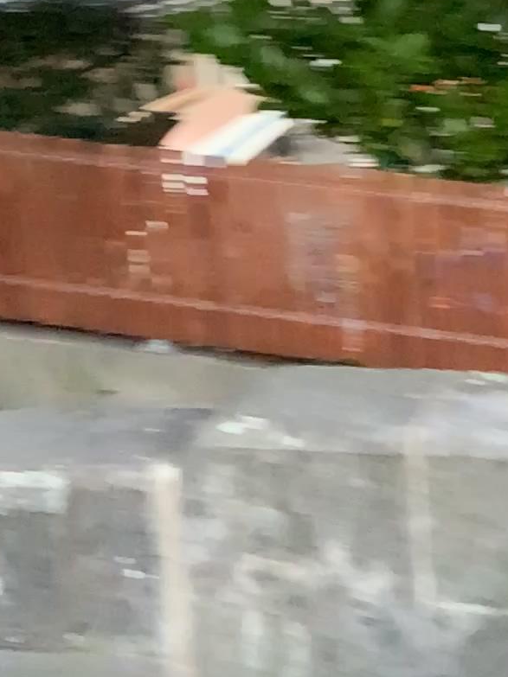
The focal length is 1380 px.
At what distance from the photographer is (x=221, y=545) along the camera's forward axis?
2497mm

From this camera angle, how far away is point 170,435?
2.54 metres

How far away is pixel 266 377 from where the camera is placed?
278 cm

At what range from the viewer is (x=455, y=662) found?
2.41 meters

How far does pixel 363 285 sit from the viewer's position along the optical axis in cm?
278

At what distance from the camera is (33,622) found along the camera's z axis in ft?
8.66

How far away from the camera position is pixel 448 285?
8.95 feet
